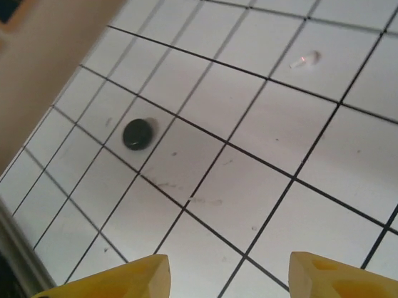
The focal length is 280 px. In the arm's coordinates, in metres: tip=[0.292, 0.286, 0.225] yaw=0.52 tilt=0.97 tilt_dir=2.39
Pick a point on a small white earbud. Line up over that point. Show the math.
Small white earbud: at (306, 59)
Going straight down, the gripper lands at: (315, 286)
Error right in the image ≈ 0.031 m, ignoring height (the point only appears left of the landing spot because of the viewpoint)
Error up in the image ≈ 0.261 m
Image right, in the arm's axes = (cos(yaw), sin(yaw)) = (cos(0.52), sin(0.52)) = (0.868, 0.497)
Image up, in the arm's axes = (-sin(yaw), cos(yaw)) = (-0.497, 0.868)
Move = error right × image right + error up × image up = 0.031 × (0.868, 0.497) + 0.261 × (-0.497, 0.868) = (-0.103, 0.242) m
New position = tip + move = (0.292, 0.286) + (-0.103, 0.242) = (0.189, 0.528) m
Distance to move = √((-0.103)² + 0.242²) = 0.263 m
Lined up already (within 0.02 m)? 0.263 ≥ 0.02, so no
